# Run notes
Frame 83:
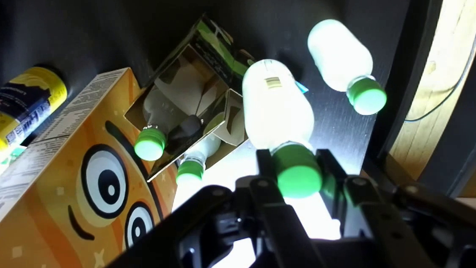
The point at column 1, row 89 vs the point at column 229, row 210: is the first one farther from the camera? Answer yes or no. yes
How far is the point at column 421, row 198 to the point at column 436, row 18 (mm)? The estimated distance from the point at column 436, row 18 to the point at column 421, row 198 is 373 millimeters.
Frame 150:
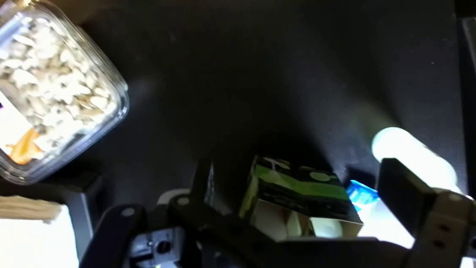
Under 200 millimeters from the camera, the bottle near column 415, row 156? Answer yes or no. no
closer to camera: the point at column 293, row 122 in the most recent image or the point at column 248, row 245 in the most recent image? Between the point at column 293, row 122 in the most recent image and the point at column 248, row 245 in the most recent image, the one that comes first in depth is the point at column 248, row 245 in the most recent image.
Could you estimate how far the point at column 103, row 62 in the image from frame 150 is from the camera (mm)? The estimated depth of the point at column 103, row 62 in the image from frame 150 from the camera is 348 millimeters.
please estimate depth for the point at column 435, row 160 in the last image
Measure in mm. Measured from the camera, the point at column 435, row 160 in the last image is 295 millimeters away.
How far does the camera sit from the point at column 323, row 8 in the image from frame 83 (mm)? Seen from the camera, the point at column 323, row 8 in the image from frame 83 lies at a depth of 364 millimeters.
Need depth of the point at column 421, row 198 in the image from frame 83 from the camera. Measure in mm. The camera sees the point at column 421, row 198 in the image from frame 83 at a depth of 114 millimeters.
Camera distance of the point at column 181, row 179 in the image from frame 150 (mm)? The image puts the point at column 181, row 179 in the image from frame 150 at a depth of 429 millimeters.
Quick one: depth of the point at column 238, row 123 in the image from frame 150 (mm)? The point at column 238, row 123 in the image from frame 150 is at a depth of 397 millimeters.
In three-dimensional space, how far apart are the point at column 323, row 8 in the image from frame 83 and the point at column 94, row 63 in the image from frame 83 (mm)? The point at column 323, row 8 in the image from frame 83 and the point at column 94, row 63 in the image from frame 83 are 296 millimeters apart.
